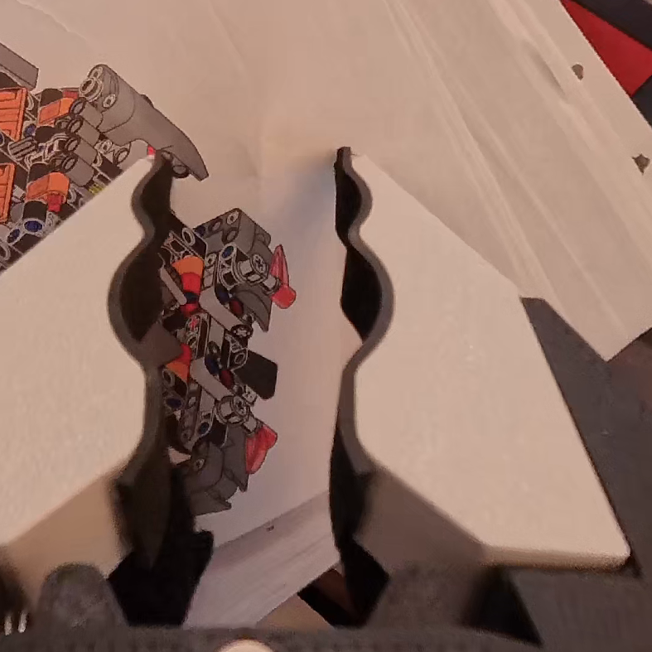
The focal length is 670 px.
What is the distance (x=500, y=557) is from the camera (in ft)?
0.23

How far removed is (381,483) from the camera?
7.4 cm

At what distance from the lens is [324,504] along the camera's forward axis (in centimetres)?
17.0

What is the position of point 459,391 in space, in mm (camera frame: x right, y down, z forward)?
(15, 7, 83)

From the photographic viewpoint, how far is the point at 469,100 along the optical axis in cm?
15.4

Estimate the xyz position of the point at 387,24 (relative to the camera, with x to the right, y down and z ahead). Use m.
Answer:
(0.014, -0.070, 0.147)

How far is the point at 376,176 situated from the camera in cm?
12.0

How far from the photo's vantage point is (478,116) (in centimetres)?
15.5

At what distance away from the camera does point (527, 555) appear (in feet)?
0.23

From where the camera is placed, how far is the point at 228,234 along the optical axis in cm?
15.0

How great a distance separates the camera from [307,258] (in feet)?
0.51
